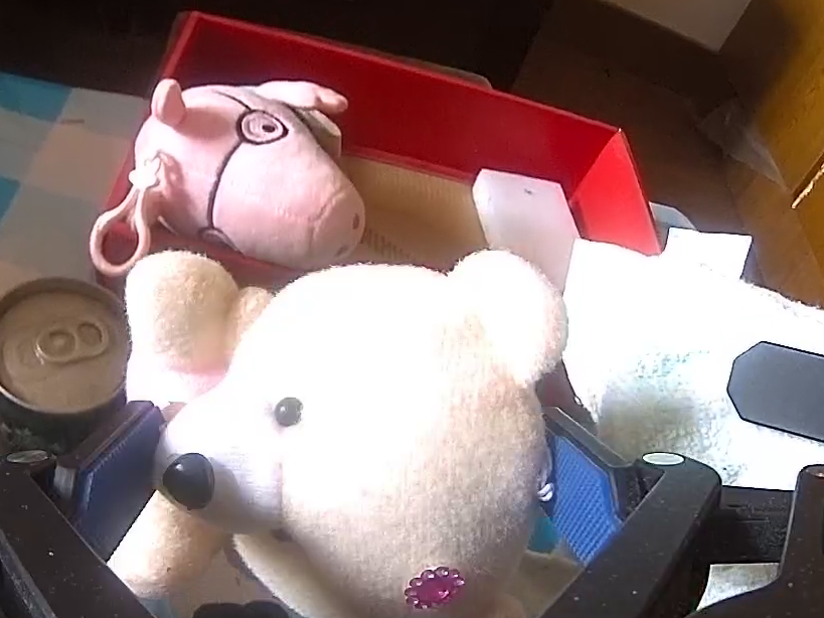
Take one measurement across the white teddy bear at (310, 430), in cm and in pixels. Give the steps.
Real size ≈ 6.6 cm
Opposite edges: (169, 420), (547, 449)
Size in the image = sqrt((547 - 169)^2 + (449 - 420)^2) = 379 px
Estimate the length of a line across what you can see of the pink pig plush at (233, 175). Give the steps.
Real size ≈ 8.7 cm
Opposite edges: (125, 177), (347, 174)
Size in the image = sqrt((347 - 125)^2 + (177 - 174)^2) = 222 px
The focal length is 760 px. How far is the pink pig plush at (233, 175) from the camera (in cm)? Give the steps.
Depth = focal length * real size / size in the image = 760 * 8.7 / 222 = 29.8 cm
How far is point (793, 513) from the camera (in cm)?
7.9
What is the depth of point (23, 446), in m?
0.226
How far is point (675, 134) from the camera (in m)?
1.214
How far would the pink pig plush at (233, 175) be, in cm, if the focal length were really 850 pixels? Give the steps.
Depth = focal length * real size / size in the image = 850 * 8.7 / 222 = 33.3 cm
